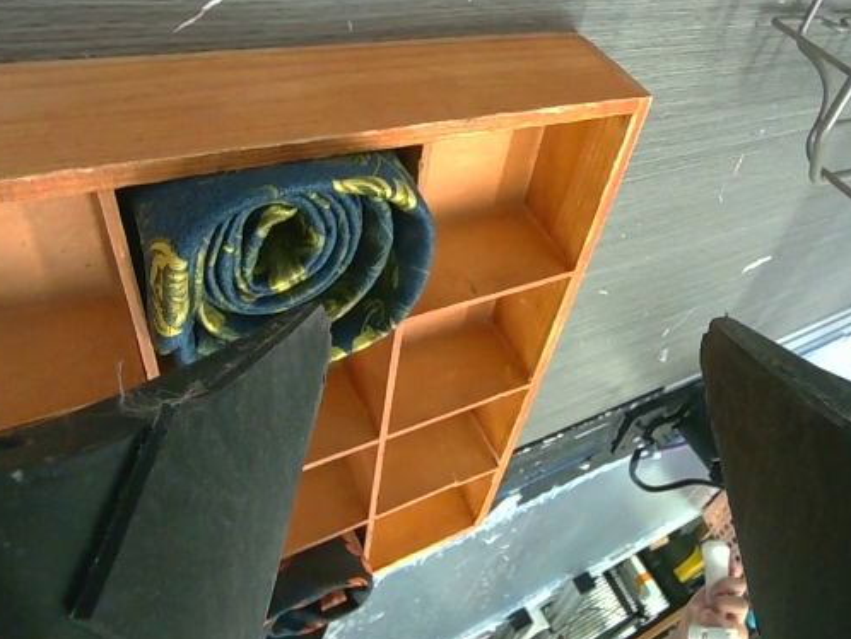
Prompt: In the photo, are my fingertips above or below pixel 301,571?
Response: Above.

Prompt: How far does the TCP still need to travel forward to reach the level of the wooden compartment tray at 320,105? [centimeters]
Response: 6.8 cm.

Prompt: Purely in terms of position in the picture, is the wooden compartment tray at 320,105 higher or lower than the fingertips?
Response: Higher.

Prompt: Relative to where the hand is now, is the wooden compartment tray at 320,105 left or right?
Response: Left.

